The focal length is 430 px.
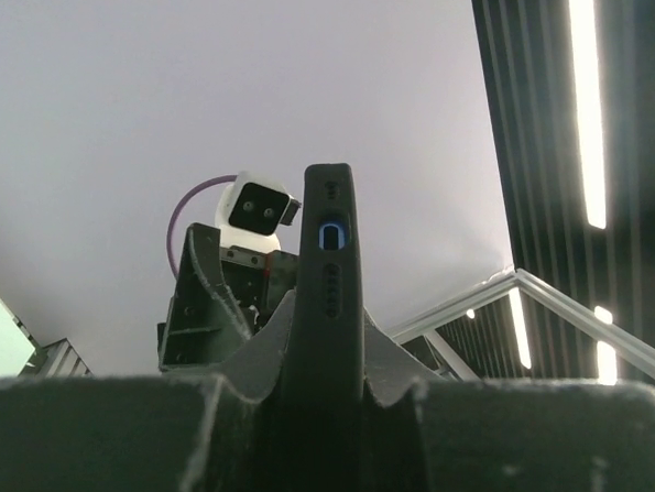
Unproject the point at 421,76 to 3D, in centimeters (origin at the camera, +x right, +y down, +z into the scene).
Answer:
(17.4, -31.6, 79.8)

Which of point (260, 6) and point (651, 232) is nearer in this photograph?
point (260, 6)

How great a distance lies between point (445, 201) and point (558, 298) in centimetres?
30.4

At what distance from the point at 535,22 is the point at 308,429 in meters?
2.591

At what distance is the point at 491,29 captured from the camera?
2459 mm

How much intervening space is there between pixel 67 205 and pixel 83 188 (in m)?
0.038

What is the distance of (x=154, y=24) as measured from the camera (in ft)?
2.161

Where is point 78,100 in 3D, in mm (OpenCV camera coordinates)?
(-388, -227, 667)

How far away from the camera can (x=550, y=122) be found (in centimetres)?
229.8

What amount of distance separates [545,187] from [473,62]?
199.9 centimetres

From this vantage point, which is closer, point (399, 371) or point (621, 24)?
point (399, 371)

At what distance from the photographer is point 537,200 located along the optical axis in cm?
266.8

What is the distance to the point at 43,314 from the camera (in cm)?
76.6

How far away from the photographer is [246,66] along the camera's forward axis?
71.3 centimetres

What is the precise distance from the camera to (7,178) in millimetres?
676

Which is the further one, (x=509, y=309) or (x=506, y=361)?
(x=506, y=361)

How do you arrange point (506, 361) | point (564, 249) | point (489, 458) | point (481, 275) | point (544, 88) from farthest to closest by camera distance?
1. point (506, 361)
2. point (564, 249)
3. point (544, 88)
4. point (481, 275)
5. point (489, 458)

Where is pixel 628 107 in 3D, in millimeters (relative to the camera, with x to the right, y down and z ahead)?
(1286, -593, 1819)

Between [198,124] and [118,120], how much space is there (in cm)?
12.5

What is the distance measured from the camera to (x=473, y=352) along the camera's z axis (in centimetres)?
453.5

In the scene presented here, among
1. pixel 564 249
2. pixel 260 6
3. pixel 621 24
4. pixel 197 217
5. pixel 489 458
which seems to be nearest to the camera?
pixel 489 458

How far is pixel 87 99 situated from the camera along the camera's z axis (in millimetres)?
669

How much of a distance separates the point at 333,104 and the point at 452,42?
0.835 feet
